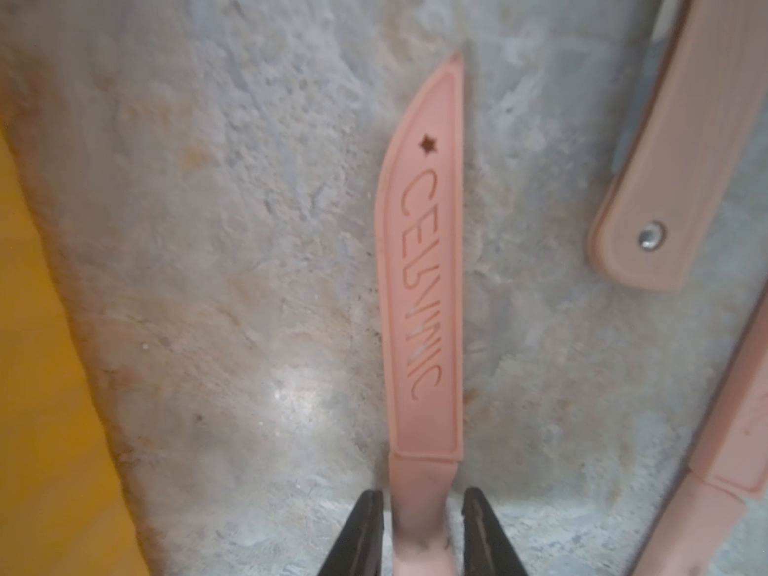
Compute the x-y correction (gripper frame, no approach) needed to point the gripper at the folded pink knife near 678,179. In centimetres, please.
5.2cm right; 8.0cm up
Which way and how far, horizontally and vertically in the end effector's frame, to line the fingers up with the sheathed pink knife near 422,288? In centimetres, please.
0.1cm left; 5.8cm up
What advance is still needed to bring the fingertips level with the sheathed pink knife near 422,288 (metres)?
0.008m
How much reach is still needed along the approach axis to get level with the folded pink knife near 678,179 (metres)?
0.011m
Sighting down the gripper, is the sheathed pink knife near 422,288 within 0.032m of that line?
No
